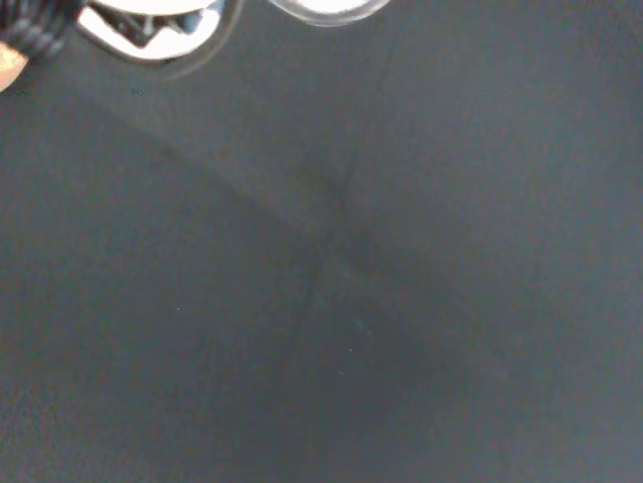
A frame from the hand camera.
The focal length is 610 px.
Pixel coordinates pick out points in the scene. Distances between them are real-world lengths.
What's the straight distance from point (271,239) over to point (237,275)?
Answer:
About 3.2 cm
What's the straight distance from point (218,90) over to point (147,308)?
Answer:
About 13.3 cm
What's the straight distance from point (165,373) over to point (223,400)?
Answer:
About 3.8 cm
